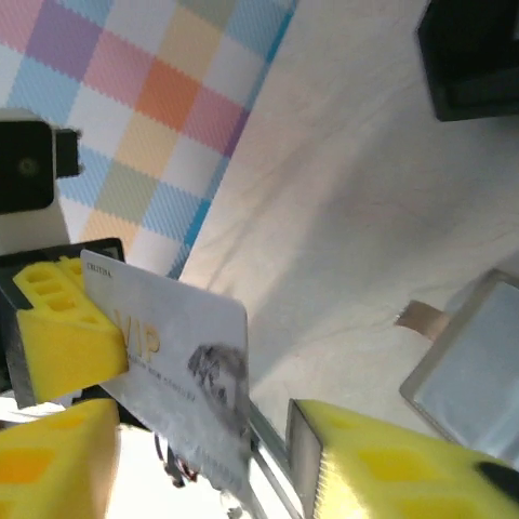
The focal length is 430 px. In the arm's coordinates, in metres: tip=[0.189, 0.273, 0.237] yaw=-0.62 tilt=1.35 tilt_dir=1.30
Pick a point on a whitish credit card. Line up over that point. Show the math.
Whitish credit card: at (182, 350)
Where the gripper would land: (236, 428)
Error right in the picture ~ -0.009 m
Error up in the picture ~ 0.021 m
Picture right, in the arm's axes = (cos(yaw), sin(yaw)) = (cos(-0.62), sin(-0.62)) = (0.814, -0.581)
Picture up, in the arm's axes = (-sin(yaw), cos(yaw)) = (0.581, 0.814)
Move = error right * picture right + error up * picture up = -0.009 * (0.814, -0.581) + 0.021 * (0.581, 0.814) = (0.005, 0.022) m
New position = tip + move = (0.189, 0.273) + (0.005, 0.022) = (0.194, 0.295) m
Distance to move = sqrt(0.005**2 + 0.022**2) = 0.023 m
Lined up already (within 0.02 m)? 0.023 >= 0.02, so no
